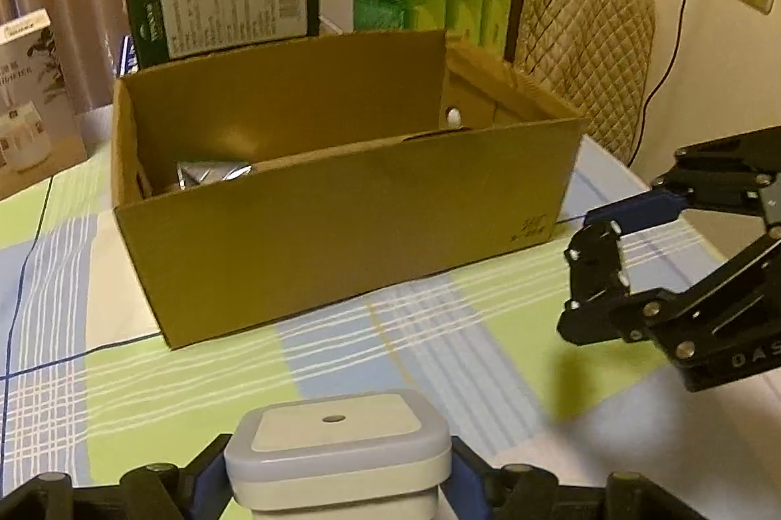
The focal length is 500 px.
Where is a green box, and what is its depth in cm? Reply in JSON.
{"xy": [220, 4], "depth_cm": 41.5}
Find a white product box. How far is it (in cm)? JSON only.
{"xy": [11, 103], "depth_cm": 40.1}
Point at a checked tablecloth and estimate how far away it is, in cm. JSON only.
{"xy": [42, 317], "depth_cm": 35.7}
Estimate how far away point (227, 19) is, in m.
0.431
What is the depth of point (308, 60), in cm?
41.6
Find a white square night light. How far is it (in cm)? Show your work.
Location: (341, 455)
Endpoints: (229, 481), (451, 451)
Span in pixels = sqrt((451 - 229)**2 + (481 - 451)**2) = 224 px
Physical span ~ 5.6 cm
Distance from the camera = focal length * physical span / span in pixels = 500 * 5.6 / 224 = 12.5 cm
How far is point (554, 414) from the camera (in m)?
0.304
